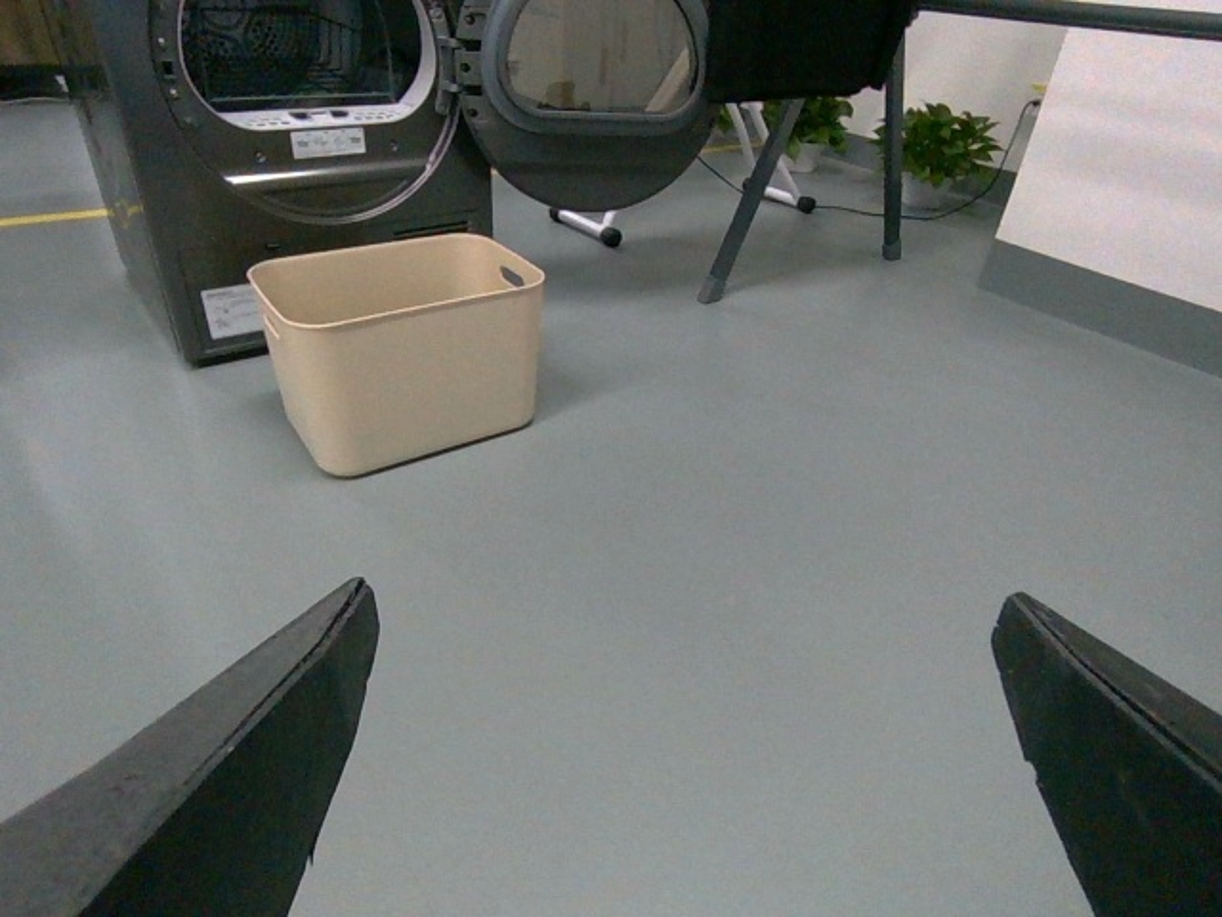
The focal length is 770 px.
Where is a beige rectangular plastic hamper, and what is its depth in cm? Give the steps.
Pixel: (403, 352)
Edges: (278, 378), (541, 305)
Apparent span = √((541 − 278)² + (378 − 305)²) = 273 px
Actual span ≈ 37.1 cm
Depth = focal length × actual span ÷ apparent span = 770 × 37.1 ÷ 273 = 104.6 cm
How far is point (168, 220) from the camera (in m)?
1.134
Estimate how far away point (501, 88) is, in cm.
127.2
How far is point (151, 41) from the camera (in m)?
1.031
